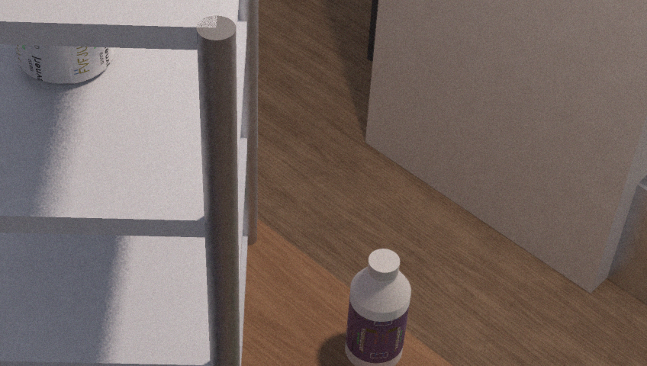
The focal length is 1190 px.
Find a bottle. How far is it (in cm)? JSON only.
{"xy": [378, 312], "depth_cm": 114.0}
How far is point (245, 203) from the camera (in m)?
1.273
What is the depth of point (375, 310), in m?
1.140
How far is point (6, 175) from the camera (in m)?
0.743
